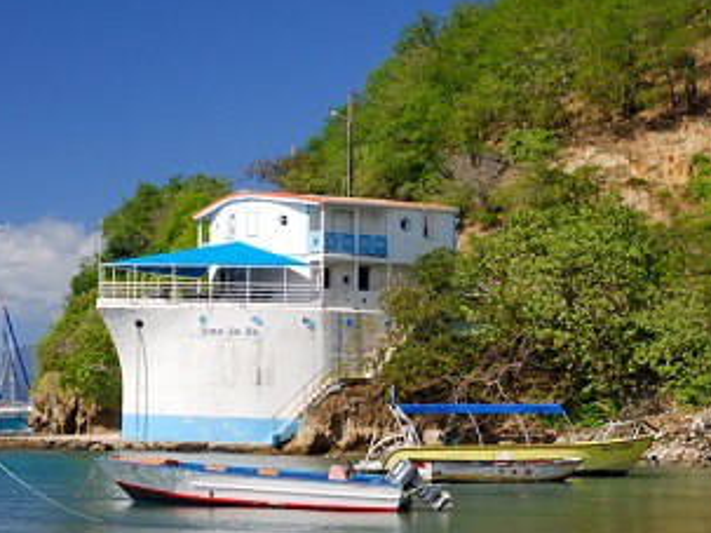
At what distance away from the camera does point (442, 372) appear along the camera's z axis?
57.1 m

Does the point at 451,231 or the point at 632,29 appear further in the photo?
the point at 632,29

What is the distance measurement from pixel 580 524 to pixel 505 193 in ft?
129

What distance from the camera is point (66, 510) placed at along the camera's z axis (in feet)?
123

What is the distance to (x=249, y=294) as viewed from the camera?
60502mm

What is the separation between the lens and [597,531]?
1254 inches

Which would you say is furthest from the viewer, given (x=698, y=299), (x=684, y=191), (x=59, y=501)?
(x=684, y=191)

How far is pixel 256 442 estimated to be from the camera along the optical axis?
59.0 m

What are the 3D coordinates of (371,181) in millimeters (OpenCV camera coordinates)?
(768, -4056, 78761)

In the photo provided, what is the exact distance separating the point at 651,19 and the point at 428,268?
2492 cm

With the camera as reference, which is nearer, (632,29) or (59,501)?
(59,501)

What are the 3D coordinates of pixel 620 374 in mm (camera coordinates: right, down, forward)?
(9048, 3709, 56765)

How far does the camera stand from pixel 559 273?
57953 mm

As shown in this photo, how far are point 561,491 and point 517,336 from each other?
1516 cm

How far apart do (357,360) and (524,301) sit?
6677 millimetres

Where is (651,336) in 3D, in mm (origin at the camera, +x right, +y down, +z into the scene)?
(10010, 2404, 56434)

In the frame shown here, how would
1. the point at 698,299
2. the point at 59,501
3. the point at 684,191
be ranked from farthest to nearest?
1. the point at 684,191
2. the point at 698,299
3. the point at 59,501

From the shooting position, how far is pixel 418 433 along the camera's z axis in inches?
2262

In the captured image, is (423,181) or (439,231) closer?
(439,231)

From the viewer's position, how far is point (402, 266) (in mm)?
63021

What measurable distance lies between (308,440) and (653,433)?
11.9m

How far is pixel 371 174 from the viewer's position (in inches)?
3111

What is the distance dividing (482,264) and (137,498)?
79.0 ft
